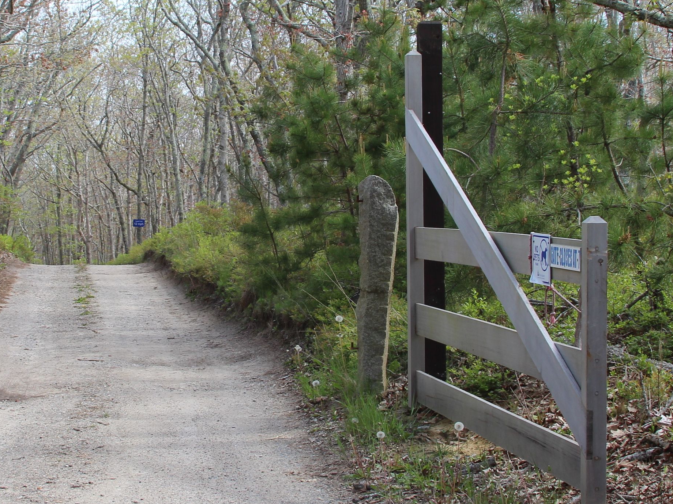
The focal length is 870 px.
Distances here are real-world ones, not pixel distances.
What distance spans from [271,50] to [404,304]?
8.79 m

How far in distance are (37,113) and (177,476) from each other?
30471 millimetres

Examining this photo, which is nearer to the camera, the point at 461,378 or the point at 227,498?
the point at 227,498

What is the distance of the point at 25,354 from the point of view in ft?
36.1

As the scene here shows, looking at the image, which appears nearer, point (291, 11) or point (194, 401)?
point (194, 401)

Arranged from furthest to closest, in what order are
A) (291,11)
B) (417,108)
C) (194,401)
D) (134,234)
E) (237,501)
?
(134,234)
(291,11)
(194,401)
(417,108)
(237,501)

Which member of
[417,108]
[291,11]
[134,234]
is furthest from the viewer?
[134,234]

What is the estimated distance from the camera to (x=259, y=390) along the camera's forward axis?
9006 mm

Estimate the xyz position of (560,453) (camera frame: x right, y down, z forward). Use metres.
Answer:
(1.07, 0.98, 4.46)

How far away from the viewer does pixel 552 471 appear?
4.53m

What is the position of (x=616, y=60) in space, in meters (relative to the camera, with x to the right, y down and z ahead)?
(2.27, -1.58, 7.43)

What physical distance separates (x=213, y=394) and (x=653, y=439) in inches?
195

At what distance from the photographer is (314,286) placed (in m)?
10.0

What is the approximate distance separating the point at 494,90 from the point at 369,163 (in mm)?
1329

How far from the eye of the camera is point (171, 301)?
1740cm

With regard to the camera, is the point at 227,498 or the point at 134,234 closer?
the point at 227,498

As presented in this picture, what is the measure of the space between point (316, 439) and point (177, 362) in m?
4.33

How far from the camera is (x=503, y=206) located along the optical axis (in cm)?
753

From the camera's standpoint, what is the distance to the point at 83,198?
54615 millimetres

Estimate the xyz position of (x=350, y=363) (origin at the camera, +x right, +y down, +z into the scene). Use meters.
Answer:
(0.11, 1.00, 7.99)

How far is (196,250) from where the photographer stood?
19.5 metres

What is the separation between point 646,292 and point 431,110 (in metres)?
2.02

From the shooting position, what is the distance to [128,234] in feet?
198
